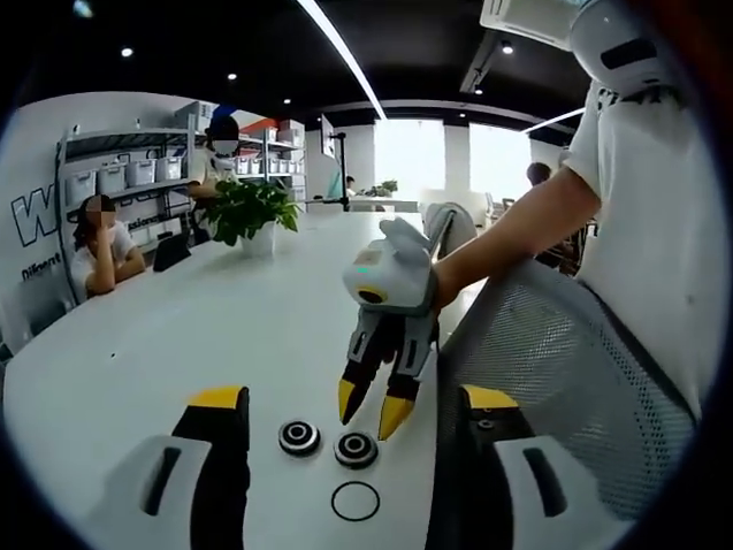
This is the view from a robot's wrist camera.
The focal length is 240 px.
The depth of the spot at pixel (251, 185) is 76.8 cm.
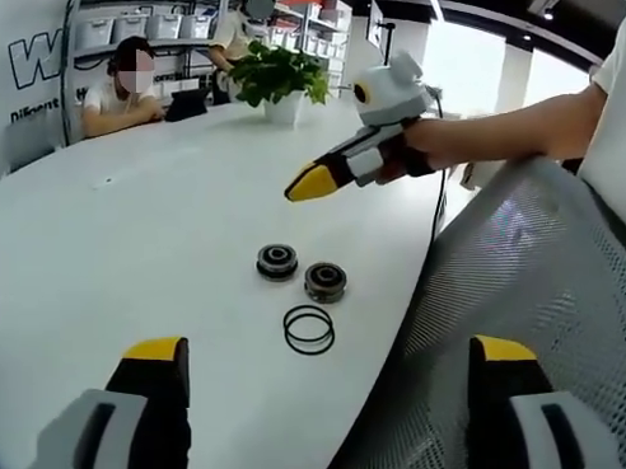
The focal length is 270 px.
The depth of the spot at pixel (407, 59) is 21.6 cm.
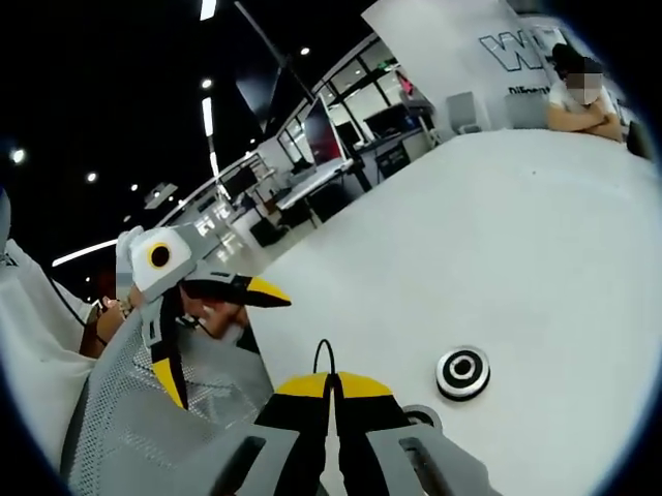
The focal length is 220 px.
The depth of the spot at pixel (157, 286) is 16.8 cm.
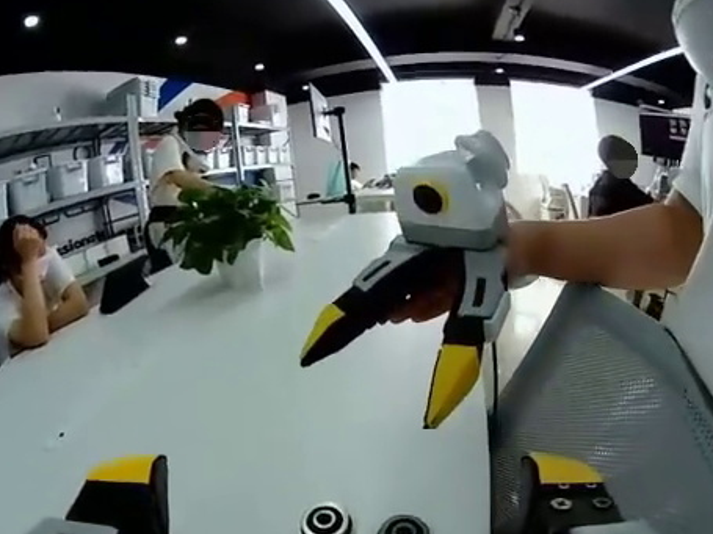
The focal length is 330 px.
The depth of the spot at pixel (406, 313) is 26.8 cm.
